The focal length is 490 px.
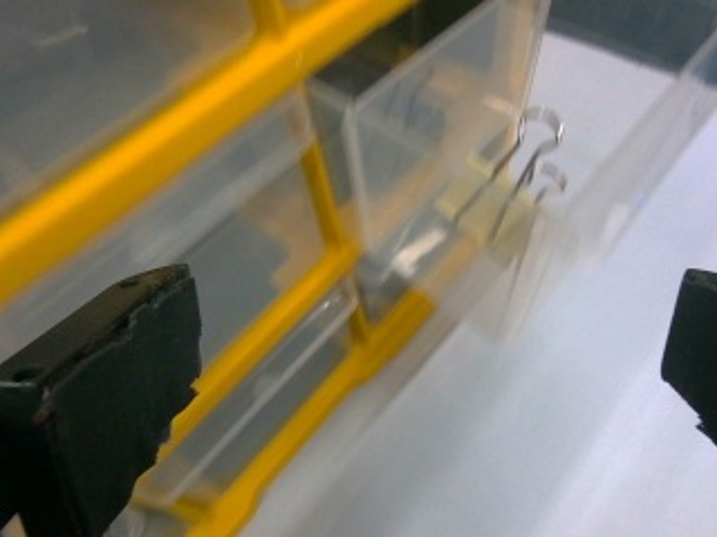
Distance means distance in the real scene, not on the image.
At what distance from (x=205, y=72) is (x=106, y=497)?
3.91 inches

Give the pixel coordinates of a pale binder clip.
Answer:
(491, 206)

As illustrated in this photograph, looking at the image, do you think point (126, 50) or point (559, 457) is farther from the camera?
point (559, 457)

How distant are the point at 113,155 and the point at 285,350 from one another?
0.112 meters

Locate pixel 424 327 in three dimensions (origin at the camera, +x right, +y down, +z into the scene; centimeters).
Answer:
(4.3, 3.9, 31.4)

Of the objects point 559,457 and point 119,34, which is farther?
point 559,457

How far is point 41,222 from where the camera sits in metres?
0.107

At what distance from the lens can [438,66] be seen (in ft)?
0.525

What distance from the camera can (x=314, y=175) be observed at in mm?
173

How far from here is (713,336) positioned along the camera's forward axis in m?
0.074

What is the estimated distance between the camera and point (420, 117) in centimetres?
16.9

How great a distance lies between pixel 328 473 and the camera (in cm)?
27.3

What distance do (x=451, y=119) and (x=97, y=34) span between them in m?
0.124

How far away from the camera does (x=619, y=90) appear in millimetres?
412

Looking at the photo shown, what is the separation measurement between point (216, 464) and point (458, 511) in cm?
12.8

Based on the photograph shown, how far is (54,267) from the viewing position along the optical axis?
0.112m

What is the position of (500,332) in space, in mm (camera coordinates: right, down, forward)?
(51, 23, 171)
